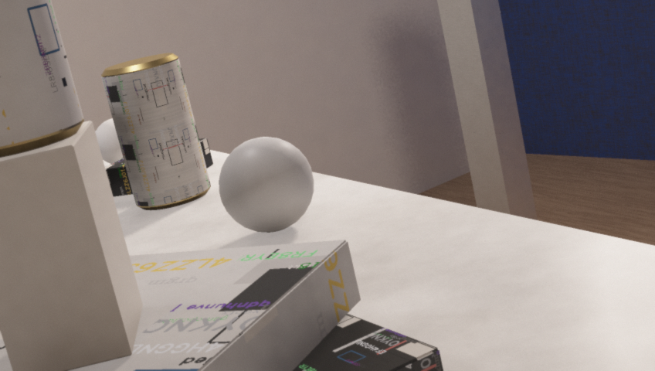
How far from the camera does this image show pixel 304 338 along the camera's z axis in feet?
1.610

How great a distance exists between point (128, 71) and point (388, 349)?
0.460 m

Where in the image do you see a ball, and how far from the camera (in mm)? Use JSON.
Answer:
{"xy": [266, 184], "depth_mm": 714}

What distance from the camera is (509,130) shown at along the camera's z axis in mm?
2821

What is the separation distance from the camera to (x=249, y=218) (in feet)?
2.378

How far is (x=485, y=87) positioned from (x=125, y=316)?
2398mm

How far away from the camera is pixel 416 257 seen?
0.628 metres

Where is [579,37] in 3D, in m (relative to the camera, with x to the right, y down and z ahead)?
(0.990, -0.581, 4.189)

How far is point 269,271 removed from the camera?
0.516 metres

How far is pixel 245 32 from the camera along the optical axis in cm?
383.3

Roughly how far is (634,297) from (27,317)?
0.903 ft

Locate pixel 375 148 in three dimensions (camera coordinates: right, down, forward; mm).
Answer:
(188, -148, 4221)

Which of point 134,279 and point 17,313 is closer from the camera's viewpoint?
point 17,313

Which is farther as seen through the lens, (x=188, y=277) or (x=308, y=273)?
(x=188, y=277)

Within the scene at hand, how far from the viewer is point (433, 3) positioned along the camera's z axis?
4.354 m

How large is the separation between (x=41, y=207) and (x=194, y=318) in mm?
88

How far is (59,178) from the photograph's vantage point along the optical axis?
0.426 metres

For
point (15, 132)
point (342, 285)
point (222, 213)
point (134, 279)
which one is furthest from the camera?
point (222, 213)
